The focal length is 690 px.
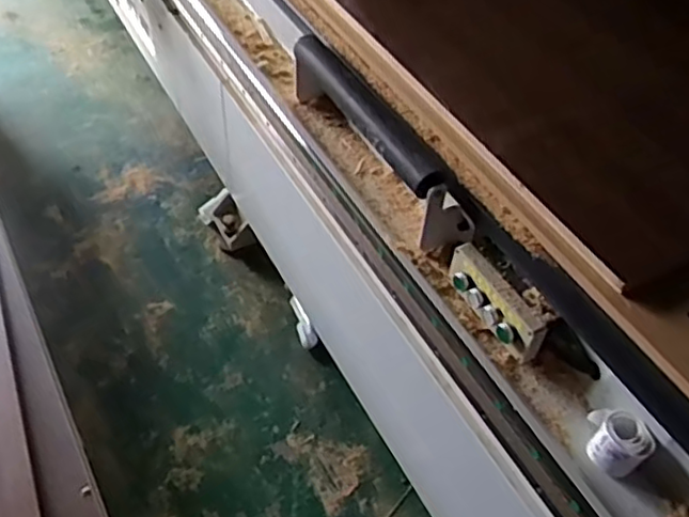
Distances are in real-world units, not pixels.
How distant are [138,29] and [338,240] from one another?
1.689 meters

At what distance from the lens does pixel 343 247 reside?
1.330 m

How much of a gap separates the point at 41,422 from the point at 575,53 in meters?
1.098

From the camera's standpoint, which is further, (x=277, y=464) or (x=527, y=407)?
(x=277, y=464)

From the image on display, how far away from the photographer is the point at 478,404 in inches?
40.57

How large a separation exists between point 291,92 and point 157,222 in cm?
105.2

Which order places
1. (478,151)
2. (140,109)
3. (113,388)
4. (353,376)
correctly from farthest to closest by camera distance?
1. (140,109)
2. (113,388)
3. (353,376)
4. (478,151)

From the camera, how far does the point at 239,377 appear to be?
1.817 meters

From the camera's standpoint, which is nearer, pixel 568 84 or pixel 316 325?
pixel 568 84

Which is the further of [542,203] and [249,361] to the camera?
[249,361]

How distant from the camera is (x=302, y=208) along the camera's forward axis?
160.7 centimetres

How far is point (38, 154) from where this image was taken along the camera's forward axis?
2508 mm

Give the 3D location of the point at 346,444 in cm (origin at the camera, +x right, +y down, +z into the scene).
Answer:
(0.5, 46.2, 171.4)

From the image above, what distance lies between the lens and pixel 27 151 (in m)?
2.539

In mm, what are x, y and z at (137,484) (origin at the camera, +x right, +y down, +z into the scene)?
(-495, 540, 1653)

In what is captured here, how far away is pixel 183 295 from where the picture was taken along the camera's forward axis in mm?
1995

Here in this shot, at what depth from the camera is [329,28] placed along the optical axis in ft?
4.109

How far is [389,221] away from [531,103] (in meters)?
0.286

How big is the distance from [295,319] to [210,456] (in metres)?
0.458

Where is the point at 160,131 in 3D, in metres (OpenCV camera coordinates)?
(-0.672, -0.463, 2.533)

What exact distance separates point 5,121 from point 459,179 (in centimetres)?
220.6

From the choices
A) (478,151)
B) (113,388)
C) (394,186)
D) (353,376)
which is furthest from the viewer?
(113,388)

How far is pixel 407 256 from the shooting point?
1.063 meters
